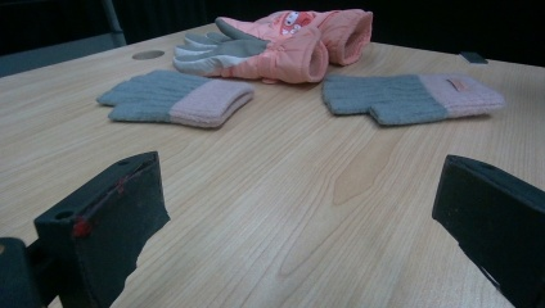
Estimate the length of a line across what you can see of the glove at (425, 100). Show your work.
Real size ≈ 15.9 cm
Endpoints: (324, 100), (503, 100)
Apparent size = 503 - 324 = 179 px
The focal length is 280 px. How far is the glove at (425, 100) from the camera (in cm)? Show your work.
Depth = focal length × real size / apparent size = 280 × 15.9 / 179 = 24.9 cm
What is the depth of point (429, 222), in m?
0.159
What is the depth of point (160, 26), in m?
1.624
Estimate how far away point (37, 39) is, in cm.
126.6
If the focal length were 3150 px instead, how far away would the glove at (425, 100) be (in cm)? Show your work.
Depth = focal length × real size / apparent size = 3150 × 15.9 / 179 = 279.8 cm
